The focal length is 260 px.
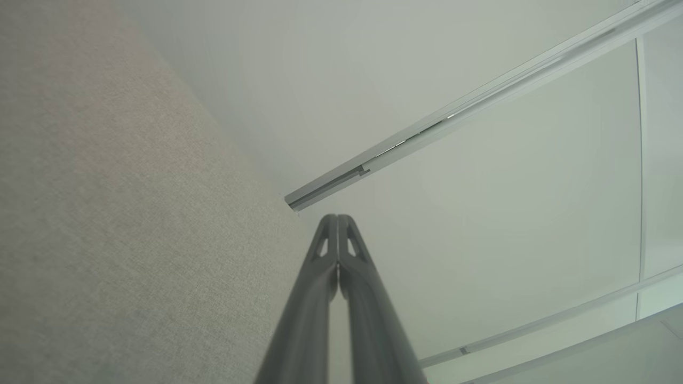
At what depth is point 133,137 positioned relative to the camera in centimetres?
22.6

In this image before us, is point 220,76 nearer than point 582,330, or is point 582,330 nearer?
point 220,76

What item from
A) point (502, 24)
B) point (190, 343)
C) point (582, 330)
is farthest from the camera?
point (582, 330)

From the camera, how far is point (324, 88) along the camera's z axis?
0.64 metres

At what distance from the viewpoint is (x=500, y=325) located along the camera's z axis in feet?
3.56

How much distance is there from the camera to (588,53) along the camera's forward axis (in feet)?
1.87

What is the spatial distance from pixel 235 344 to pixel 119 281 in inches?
4.18

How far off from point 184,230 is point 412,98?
58.7 centimetres

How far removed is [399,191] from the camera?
2.580ft

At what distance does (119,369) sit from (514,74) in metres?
0.80

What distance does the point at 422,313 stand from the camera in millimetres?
1054

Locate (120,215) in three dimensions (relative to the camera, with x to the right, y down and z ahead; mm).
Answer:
(-158, 21, 184)

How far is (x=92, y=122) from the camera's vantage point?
196mm

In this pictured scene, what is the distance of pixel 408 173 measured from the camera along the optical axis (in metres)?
0.76

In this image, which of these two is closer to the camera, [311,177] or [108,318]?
[108,318]

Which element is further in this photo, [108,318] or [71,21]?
[71,21]

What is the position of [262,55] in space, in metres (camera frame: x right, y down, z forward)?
(-0.178, -0.301, 0.600)

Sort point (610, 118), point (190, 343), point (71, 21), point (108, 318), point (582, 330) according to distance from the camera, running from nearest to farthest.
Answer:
point (108, 318), point (190, 343), point (71, 21), point (610, 118), point (582, 330)

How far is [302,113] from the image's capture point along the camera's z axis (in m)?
0.67

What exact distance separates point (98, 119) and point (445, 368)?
1.43 meters

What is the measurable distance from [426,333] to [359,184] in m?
0.78

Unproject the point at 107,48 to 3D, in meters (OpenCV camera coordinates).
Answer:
(-0.231, -0.137, 0.248)

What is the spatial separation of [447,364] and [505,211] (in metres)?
0.78
